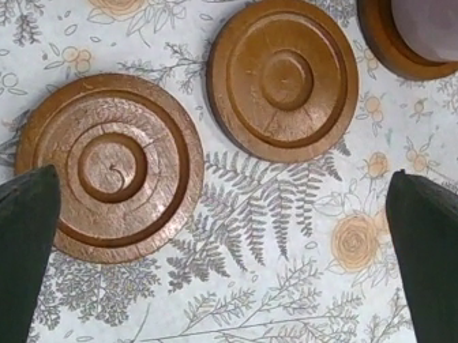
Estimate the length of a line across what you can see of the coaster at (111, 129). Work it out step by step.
Physical size ≈ 11.0 cm
Edges: (70, 83), (159, 248)
Apparent size = √((159 − 70)² + (248 − 83)²) = 187 px
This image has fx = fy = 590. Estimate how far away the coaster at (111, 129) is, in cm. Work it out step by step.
Distance from the camera = focal length × physical size ÷ apparent size = 590 × 11.0 ÷ 187 = 34.7 cm
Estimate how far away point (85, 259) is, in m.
0.329
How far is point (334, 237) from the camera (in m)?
0.408
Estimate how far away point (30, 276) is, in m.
0.127
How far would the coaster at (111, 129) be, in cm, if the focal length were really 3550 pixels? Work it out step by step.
Distance from the camera = focal length × physical size ÷ apparent size = 3550 × 11.0 ÷ 187 = 208.8 cm
